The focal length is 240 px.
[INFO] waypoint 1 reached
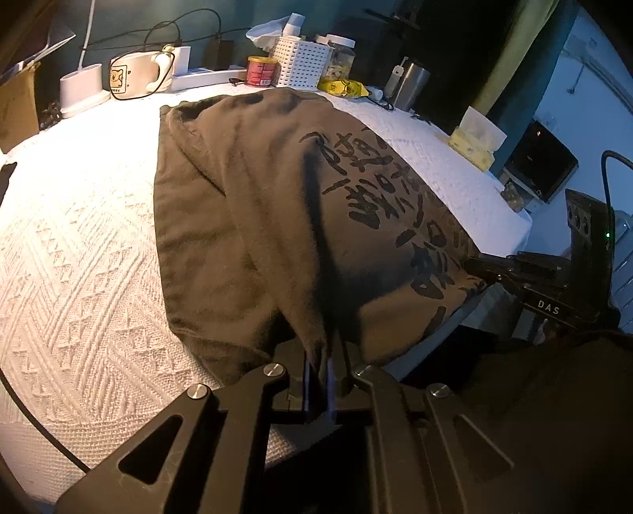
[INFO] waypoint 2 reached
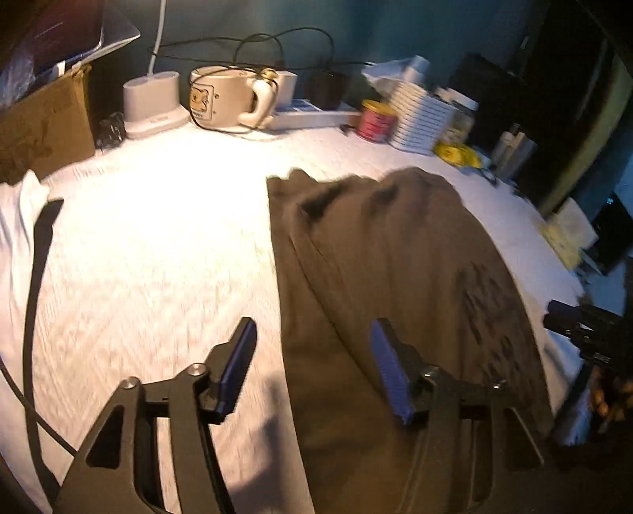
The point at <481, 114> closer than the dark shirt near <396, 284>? no
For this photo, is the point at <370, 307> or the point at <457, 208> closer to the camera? the point at <370, 307>
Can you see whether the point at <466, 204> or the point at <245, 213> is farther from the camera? the point at <466, 204>
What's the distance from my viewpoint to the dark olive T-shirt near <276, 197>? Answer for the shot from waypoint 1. 148 mm
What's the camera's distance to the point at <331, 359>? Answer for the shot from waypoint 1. 88 mm
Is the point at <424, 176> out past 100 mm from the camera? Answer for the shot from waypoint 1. yes
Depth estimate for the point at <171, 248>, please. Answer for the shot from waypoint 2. 164 mm
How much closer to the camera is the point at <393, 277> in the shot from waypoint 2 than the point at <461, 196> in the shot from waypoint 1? 144 mm
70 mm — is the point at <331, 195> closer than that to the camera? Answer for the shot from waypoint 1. no
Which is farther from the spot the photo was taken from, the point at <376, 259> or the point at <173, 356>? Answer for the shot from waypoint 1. the point at <376, 259>
